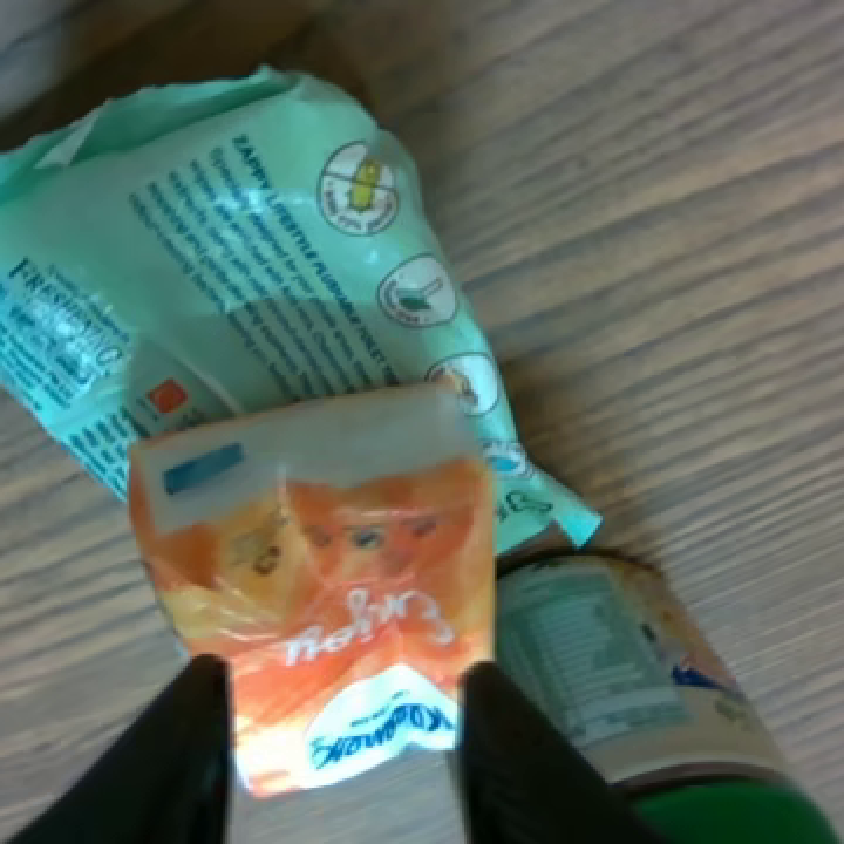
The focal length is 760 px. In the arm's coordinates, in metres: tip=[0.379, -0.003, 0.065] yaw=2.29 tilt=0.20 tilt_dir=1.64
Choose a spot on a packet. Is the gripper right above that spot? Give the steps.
Packet: pixel (310, 505)
Going straight down, the gripper lands at: (330, 578)
Error right in the picture ≈ -0.003 m
Error up in the picture ≈ 0.012 m
Picture right, in the arm's axes = (cos(yaw), sin(yaw)) = (cos(2.29), sin(2.29)) = (-0.659, 0.752)
Picture up, in the arm's axes = (-sin(yaw), cos(yaw)) = (-0.752, -0.659)
Move = error right * picture right + error up * picture up = -0.003 * (-0.659, 0.752) + 0.012 * (-0.752, -0.659) = (-0.007, -0.010) m
Target = tip + move = (0.379, -0.003) + (-0.007, -0.010) = (0.372, -0.013) m
Distance to move = sqrt((-0.007)^2 + (-0.010)^2) = 0.012 m
Lined up (within 0.02 m)? 0.012 < 0.02, so yes
